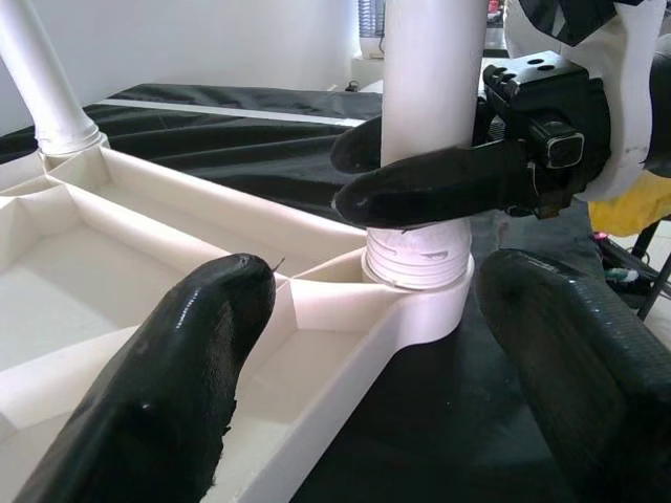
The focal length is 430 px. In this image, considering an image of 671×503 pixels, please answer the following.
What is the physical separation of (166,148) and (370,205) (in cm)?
33.4

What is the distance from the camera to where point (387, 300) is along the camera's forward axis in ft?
0.69

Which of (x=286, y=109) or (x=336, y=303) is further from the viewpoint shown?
(x=286, y=109)

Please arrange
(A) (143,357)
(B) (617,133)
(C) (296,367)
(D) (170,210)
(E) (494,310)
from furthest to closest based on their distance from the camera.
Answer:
(D) (170,210) > (C) (296,367) > (B) (617,133) > (E) (494,310) > (A) (143,357)

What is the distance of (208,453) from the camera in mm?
68

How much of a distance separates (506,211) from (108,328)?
0.659 feet

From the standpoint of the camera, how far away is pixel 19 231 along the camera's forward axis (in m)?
0.29

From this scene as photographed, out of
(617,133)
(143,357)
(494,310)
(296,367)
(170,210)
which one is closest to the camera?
(143,357)

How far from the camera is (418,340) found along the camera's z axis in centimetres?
22.3

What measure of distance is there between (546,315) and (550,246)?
239 mm

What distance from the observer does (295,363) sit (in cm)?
20.4

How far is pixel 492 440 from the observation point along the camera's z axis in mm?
182

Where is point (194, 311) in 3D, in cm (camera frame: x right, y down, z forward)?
(-2.3, 1.0, 7.0)

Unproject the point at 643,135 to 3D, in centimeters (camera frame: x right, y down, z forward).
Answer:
(10.8, -4.0, 14.9)

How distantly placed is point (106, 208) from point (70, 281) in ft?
0.20

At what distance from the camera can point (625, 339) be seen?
0.202 ft

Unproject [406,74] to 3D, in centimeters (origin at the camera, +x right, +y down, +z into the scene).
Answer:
(2.6, -6.6, 16.2)

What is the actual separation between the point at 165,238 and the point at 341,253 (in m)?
0.11

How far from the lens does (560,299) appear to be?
0.07 meters

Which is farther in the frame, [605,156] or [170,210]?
[170,210]

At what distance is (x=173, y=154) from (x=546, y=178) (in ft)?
1.18

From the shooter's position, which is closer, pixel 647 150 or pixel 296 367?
pixel 647 150

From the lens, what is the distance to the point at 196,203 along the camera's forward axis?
0.31m
